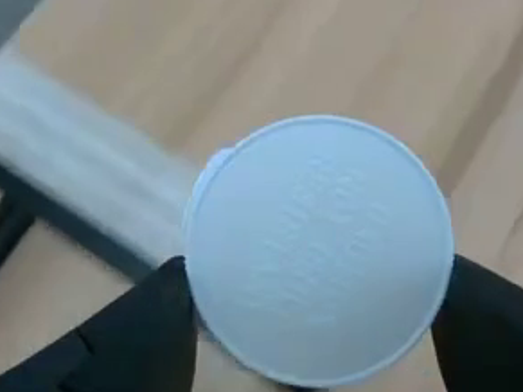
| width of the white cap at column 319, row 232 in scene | 4.3 centimetres |
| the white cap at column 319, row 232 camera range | 9.5 centimetres |
